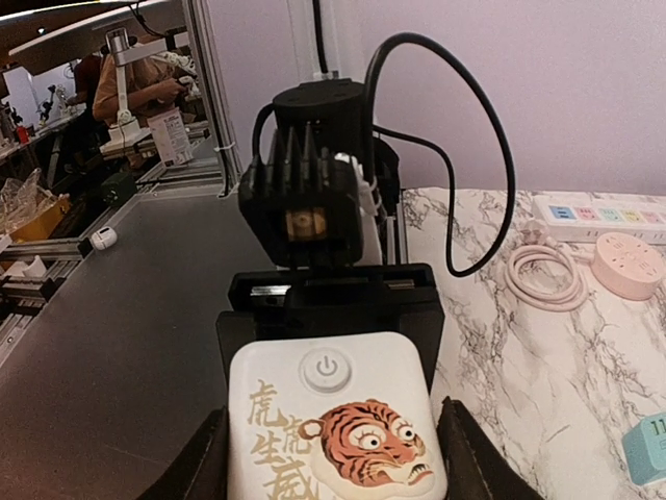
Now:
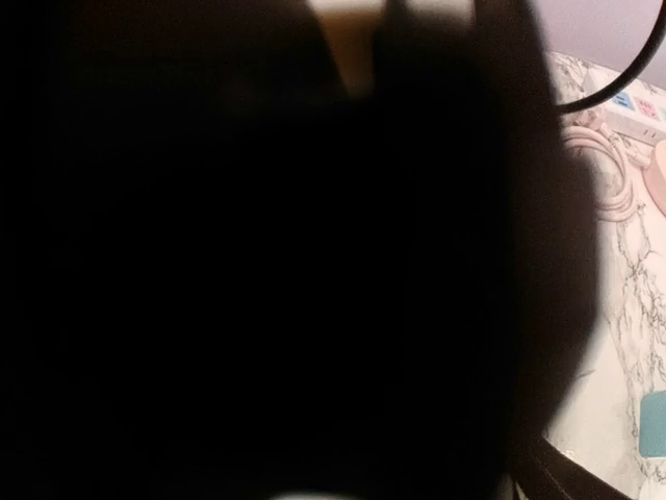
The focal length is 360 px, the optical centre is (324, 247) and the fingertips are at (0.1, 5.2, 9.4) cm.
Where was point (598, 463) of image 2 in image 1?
[593, 498]
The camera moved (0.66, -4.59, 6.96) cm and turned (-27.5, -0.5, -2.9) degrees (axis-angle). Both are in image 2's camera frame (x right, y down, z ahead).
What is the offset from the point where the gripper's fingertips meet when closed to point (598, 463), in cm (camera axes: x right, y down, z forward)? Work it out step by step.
Match in image 1: (593, 498)
Lens distortion: too large to triangulate
Estimated depth ≈ 16.4 cm
Right of the camera ≈ 18.8 cm
Down from the camera ≈ 14.7 cm
From the fingertips = (right, down, depth) - fingertips = (18.8, 14.7, 16.4) - (0.1, 5.2, 9.4) = (18.7, 9.5, 7.0) cm
Would closing now pinch that exact spot? no
